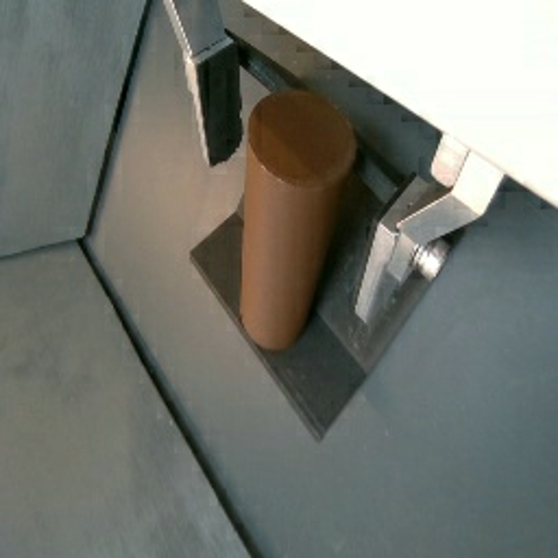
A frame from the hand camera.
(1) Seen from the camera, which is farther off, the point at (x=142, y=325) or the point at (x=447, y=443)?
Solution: The point at (x=142, y=325)
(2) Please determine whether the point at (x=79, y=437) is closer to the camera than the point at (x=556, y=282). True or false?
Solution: False
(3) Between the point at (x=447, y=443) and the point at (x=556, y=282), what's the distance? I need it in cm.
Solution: 7.9 cm
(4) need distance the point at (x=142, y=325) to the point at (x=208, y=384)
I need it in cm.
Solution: 8.8 cm
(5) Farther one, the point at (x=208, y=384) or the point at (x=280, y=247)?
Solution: The point at (x=208, y=384)
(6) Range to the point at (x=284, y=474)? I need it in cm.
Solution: 24.3 cm
